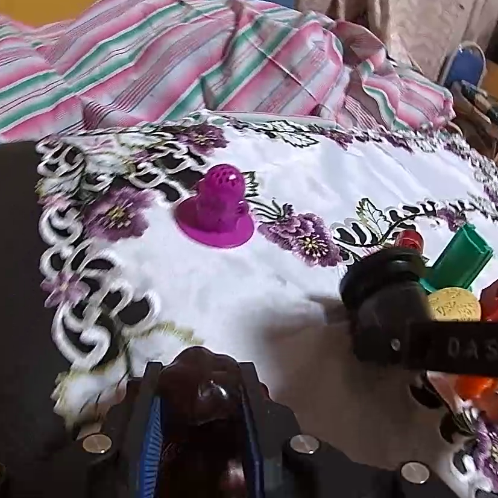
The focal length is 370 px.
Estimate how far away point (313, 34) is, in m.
0.502
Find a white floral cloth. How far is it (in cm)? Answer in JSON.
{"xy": [238, 288], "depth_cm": 22.3}
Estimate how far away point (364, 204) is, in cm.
32.7
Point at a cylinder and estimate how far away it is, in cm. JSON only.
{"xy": [460, 257], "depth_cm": 23.3}
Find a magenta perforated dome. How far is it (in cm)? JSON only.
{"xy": [218, 210], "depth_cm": 23.7}
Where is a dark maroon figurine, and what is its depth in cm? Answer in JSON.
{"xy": [205, 427], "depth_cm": 10.2}
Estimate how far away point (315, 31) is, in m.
0.513
